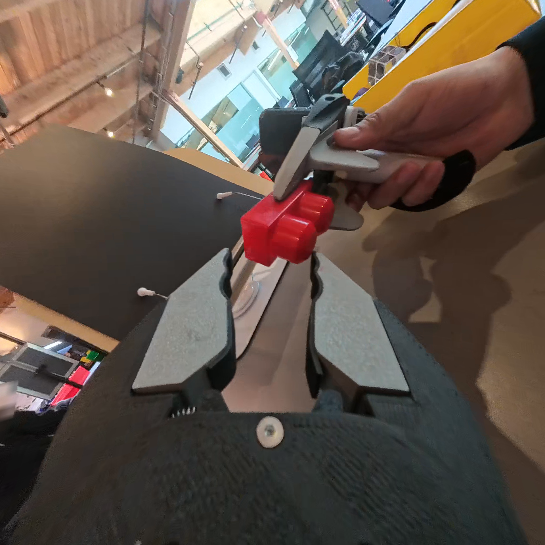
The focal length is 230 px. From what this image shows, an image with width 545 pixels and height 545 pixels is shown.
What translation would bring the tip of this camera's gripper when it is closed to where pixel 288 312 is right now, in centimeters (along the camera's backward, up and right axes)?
(-16.4, -6.9, 2.3)

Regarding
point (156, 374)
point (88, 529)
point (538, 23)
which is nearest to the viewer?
point (88, 529)

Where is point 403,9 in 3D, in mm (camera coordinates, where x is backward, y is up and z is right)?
(-1521, 1750, 872)

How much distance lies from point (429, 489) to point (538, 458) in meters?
0.118

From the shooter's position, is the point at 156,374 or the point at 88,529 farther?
the point at 156,374

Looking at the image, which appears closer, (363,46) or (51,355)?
(51,355)

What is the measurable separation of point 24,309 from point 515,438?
1.341 feet

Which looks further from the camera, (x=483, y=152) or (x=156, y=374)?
(x=483, y=152)

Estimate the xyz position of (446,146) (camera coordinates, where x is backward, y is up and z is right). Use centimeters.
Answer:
(-18.1, 10.0, 13.8)

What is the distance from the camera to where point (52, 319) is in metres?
0.244

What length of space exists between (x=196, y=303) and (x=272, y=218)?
6.3cm

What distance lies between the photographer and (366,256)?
270 millimetres

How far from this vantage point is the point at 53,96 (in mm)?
3171

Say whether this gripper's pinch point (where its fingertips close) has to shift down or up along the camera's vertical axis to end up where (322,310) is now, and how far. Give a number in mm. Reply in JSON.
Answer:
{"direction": "down", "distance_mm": 29}

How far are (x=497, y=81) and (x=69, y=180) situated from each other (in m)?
0.502

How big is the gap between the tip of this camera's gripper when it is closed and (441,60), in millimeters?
317

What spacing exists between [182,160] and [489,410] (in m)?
0.469

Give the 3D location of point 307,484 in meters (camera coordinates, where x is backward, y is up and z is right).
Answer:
(-0.043, -0.039, 0.007)

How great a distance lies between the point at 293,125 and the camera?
0.804 ft

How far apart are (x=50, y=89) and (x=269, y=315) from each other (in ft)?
16.092

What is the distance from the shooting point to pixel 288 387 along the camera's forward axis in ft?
0.770

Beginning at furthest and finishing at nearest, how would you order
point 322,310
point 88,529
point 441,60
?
point 441,60 → point 322,310 → point 88,529

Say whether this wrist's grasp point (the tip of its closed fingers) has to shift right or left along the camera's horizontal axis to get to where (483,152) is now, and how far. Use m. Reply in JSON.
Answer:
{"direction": "right", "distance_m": 0.162}

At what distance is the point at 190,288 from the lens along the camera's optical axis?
3.88 inches

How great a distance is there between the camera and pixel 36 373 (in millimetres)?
1375

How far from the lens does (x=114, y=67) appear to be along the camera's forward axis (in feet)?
12.193

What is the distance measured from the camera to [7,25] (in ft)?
7.943
